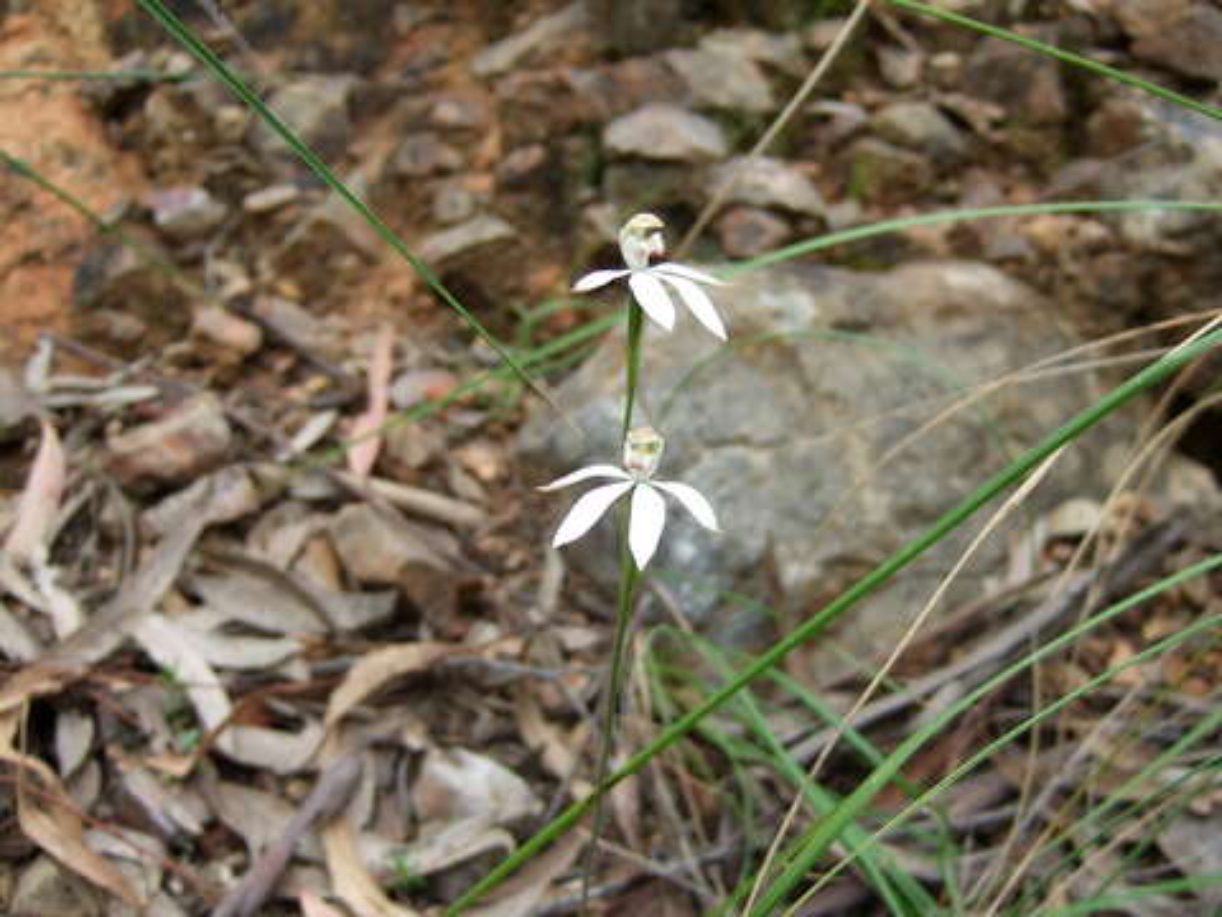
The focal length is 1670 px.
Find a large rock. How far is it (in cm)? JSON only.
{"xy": [828, 436], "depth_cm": 44.6}
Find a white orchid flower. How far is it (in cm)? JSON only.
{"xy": [640, 497], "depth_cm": 27.5}
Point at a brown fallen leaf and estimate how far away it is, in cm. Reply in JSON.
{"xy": [375, 406], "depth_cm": 47.5}
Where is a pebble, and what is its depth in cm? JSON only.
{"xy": [174, 444], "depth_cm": 43.5}
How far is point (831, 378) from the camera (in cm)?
46.7
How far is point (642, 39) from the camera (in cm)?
53.2
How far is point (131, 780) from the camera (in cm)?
38.0
